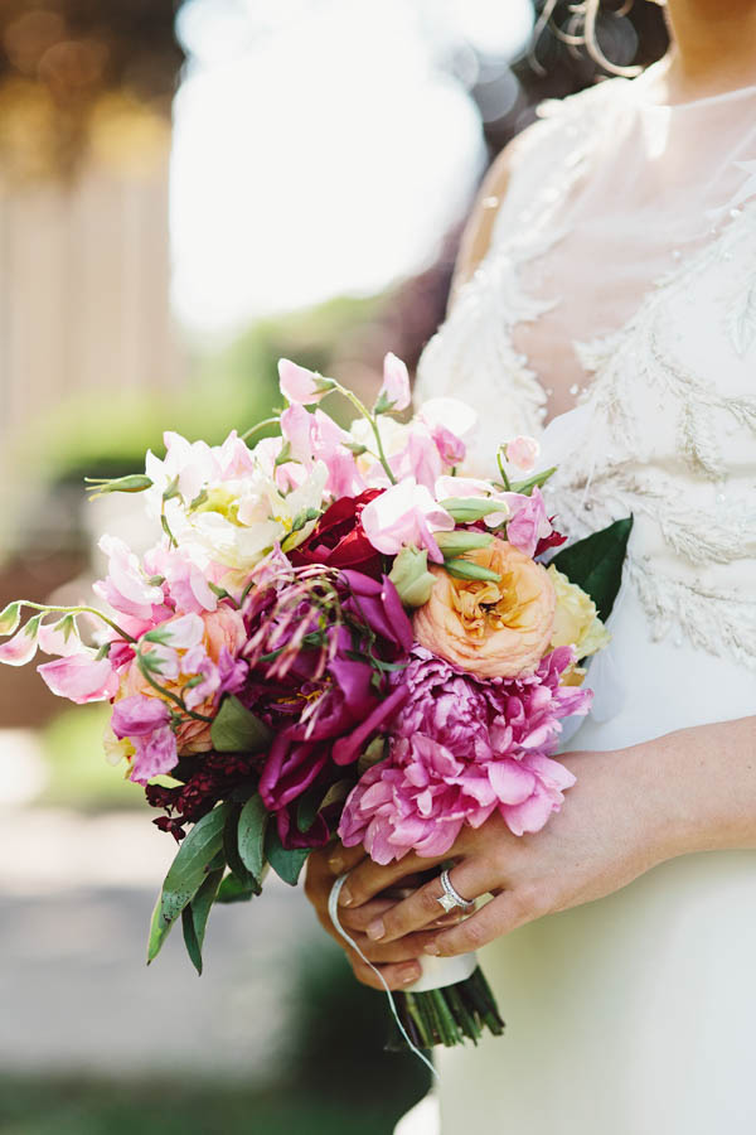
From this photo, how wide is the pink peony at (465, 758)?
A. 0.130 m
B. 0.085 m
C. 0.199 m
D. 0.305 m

A

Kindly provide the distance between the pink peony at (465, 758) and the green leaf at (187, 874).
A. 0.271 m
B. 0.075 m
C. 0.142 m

C

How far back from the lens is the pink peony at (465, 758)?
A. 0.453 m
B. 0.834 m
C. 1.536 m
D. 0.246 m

B

